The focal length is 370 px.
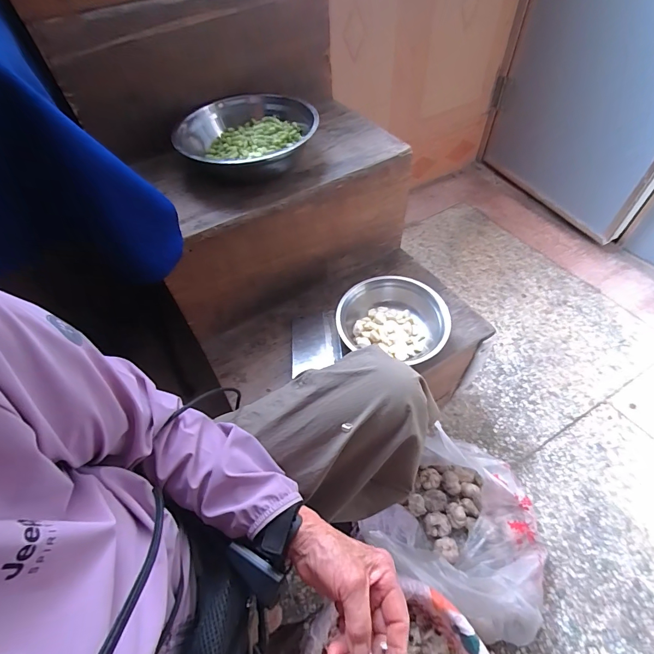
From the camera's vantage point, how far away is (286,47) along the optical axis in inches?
28.53

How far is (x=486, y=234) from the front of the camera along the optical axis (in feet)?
4.140

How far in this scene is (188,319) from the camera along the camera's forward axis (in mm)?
666

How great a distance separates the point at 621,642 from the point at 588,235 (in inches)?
42.82

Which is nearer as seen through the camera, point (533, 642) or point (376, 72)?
point (533, 642)

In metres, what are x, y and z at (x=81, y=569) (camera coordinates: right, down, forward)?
(-0.160, 0.157, 0.237)

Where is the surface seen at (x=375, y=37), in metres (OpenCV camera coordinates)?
(0.128, -0.756, 0.955)

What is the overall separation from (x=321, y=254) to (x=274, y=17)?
435 mm

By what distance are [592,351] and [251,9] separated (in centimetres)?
110.0

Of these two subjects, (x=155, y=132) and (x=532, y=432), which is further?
(x=532, y=432)

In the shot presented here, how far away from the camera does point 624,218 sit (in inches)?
43.48

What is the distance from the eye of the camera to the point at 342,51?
3.128 feet

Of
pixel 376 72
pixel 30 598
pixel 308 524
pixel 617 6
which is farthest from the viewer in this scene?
pixel 617 6

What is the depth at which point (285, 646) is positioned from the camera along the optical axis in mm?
655

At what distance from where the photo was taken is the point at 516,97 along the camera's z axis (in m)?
1.344

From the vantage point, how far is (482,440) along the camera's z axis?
85.0 cm

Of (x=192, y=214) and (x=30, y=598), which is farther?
(x=192, y=214)

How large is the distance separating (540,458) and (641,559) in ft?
0.747

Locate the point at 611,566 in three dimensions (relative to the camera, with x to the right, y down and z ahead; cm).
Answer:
(53.9, 45.5, 69.2)

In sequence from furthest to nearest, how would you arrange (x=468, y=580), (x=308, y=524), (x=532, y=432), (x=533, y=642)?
(x=532, y=432) > (x=533, y=642) > (x=468, y=580) > (x=308, y=524)

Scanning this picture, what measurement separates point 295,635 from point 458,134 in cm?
157.6

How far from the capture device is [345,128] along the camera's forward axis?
0.730 meters

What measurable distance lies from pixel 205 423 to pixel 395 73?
1.166 metres
